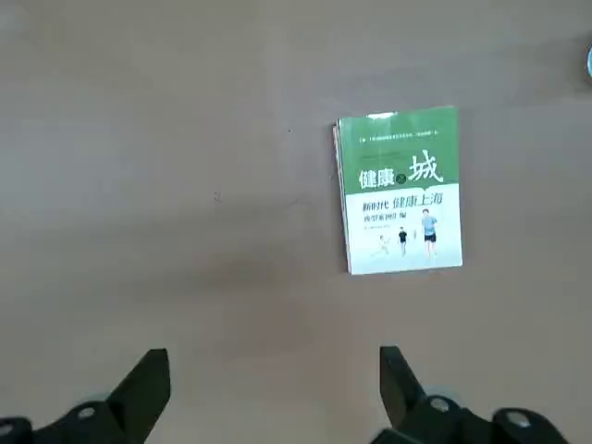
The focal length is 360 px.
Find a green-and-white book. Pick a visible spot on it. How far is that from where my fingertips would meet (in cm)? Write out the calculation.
Where the fingertips would meet: at (277, 349), depth ≈ 15.6 cm
Green-and-white book: at (400, 190), depth ≈ 53.7 cm
Forward = object depth − fingertip depth = 53.7 − 15.6 = 38.1 cm
Right of the fingertips ≈ 16.3 cm
Down from the fingertips ≈ -10.5 cm
Straight-line distance = √(forward² + right² + down²) = √(38.1² + 16.3² + (-10.5)²) = 42.7 cm
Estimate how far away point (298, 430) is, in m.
0.653
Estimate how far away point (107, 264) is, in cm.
60.6
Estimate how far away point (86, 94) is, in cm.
56.1
